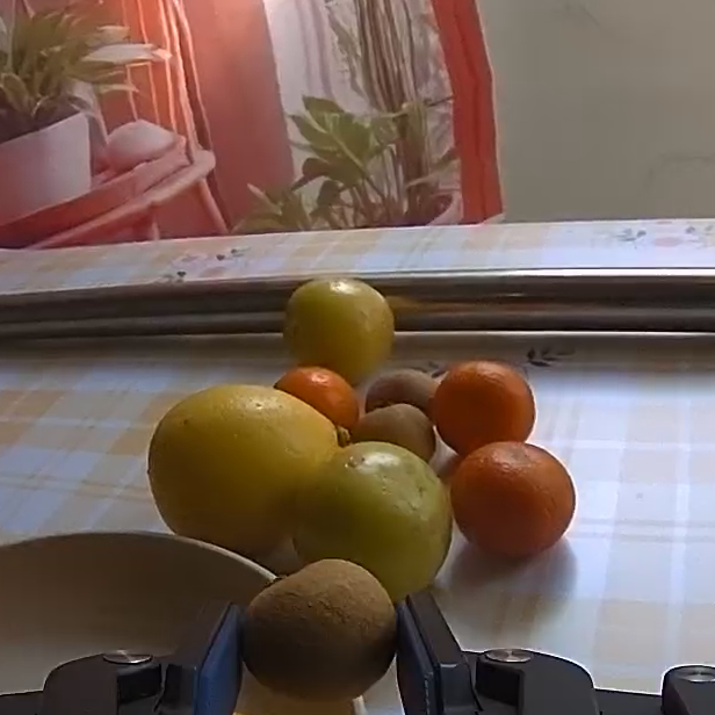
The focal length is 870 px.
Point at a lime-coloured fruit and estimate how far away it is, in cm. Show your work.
Location: (374, 506)
Opposite edges: (305, 484), (448, 545)
Apparent size = √((448 - 305)² + (545 - 484)²) = 155 px
True size ≈ 4.4 cm
Depth = focal length × true size / apparent size = 870 × 4.4 / 155 = 24.7 cm
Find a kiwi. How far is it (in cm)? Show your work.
Location: (323, 627)
Opposite edges: (316, 699), (321, 561)
Apparent size = √((321 - 316)² + (699 - 561)²) = 138 px
True size ≈ 2.2 cm
Depth = focal length × true size / apparent size = 870 × 2.2 / 138 = 13.9 cm
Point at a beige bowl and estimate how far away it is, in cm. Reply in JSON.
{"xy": [45, 600], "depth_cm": 26.6}
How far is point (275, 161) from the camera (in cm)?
104.1
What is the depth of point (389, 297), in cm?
39.0
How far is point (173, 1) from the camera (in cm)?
87.8
